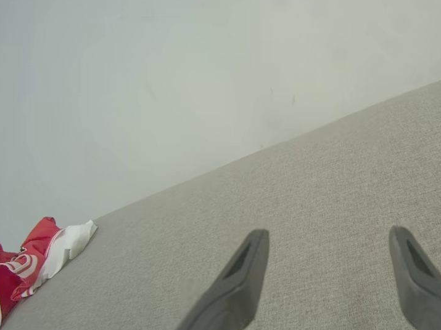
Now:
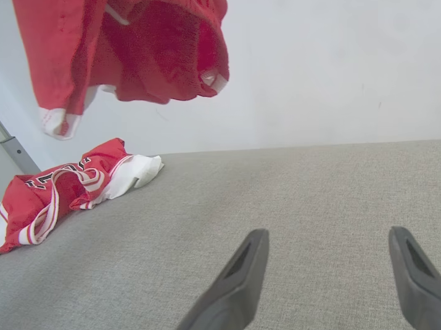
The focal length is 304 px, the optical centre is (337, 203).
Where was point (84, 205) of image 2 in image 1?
[26, 293]
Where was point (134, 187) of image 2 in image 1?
[69, 259]
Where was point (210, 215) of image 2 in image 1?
[138, 260]
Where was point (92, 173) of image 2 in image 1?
[23, 260]
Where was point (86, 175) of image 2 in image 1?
[16, 263]
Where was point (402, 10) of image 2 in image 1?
[279, 4]
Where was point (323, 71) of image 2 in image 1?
[229, 86]
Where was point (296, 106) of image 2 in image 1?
[218, 128]
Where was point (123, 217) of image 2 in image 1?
[60, 292]
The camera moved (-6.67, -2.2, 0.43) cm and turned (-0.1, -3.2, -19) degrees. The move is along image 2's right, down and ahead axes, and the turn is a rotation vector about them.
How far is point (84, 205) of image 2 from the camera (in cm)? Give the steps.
Same point in image 1: (26, 293)
Lens distortion: too large to triangulate
Depth ≈ 40.2 cm
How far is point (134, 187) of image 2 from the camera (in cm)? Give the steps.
Same point in image 1: (69, 259)
Lens distortion: too large to triangulate
Depth ≈ 43.4 cm
